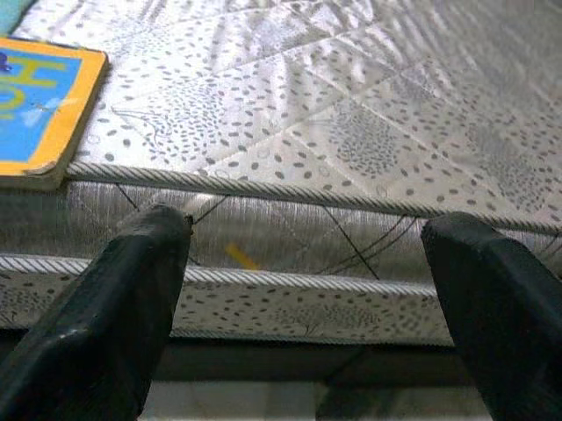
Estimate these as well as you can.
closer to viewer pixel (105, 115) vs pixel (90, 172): pixel (90, 172)
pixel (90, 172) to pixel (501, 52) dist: 611 millimetres
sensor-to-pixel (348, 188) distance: 283 millimetres
